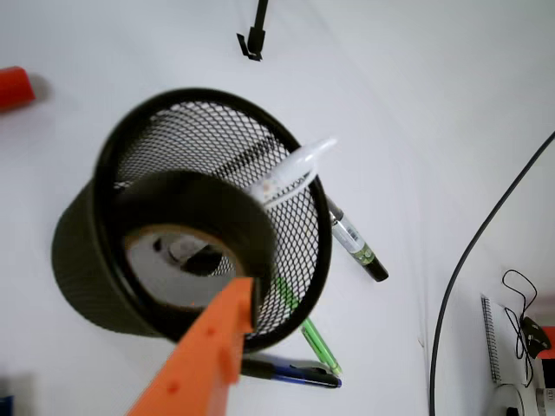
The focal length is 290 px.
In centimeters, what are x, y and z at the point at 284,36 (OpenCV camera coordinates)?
(-0.3, -19.6, 32.9)

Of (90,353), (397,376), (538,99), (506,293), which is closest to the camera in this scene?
(90,353)

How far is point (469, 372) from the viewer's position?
45.7 centimetres

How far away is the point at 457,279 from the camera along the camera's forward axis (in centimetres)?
51.9

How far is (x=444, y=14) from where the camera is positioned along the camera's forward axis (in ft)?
1.193

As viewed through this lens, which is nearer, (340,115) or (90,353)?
(90,353)

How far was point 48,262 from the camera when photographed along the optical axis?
0.468ft

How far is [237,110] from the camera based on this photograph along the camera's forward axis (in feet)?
0.375

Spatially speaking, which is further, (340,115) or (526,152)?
(526,152)

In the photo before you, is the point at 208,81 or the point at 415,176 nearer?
the point at 208,81

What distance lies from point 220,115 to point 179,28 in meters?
0.167

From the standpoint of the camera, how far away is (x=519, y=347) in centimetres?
66.4

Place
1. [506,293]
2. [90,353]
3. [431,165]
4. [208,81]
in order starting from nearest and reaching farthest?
1. [90,353]
2. [208,81]
3. [431,165]
4. [506,293]

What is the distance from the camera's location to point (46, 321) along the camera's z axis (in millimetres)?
136

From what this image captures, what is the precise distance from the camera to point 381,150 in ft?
1.420

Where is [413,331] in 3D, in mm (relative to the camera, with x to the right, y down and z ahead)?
(156, 146, 367)

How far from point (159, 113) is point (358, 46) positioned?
1.279 feet

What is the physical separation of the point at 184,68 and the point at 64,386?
21.4 centimetres

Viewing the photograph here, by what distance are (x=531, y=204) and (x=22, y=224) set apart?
2.405ft

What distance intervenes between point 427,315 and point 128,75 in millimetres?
428

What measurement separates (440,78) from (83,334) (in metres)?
0.488

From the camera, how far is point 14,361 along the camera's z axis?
0.125 meters

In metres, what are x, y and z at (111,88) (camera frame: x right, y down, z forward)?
(-0.110, -0.078, 0.185)
